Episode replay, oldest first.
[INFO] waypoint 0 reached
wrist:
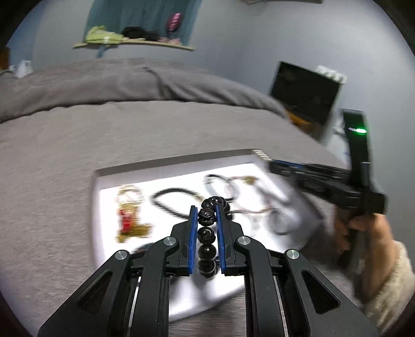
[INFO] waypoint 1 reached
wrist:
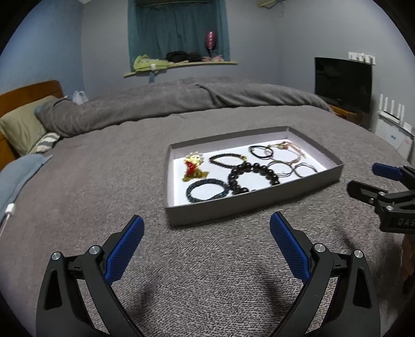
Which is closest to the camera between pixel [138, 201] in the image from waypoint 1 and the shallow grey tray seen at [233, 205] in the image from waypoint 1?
The shallow grey tray seen at [233, 205] in the image from waypoint 1

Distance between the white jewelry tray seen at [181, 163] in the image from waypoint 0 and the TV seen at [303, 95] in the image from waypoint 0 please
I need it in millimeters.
1494 millimetres

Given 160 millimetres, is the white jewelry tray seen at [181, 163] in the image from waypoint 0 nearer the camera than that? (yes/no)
No

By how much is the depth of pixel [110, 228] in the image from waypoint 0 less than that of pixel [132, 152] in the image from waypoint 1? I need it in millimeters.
232 millimetres

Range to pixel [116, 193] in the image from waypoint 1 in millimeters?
252 millimetres

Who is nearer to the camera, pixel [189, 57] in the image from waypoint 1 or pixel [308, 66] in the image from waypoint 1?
Pixel [308, 66] in the image from waypoint 1

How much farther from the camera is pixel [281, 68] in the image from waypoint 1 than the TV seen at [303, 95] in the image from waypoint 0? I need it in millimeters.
755 millimetres

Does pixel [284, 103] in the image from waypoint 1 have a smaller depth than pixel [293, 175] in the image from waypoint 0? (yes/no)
No

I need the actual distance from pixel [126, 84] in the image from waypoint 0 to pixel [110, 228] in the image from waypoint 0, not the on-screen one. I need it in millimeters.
531 millimetres

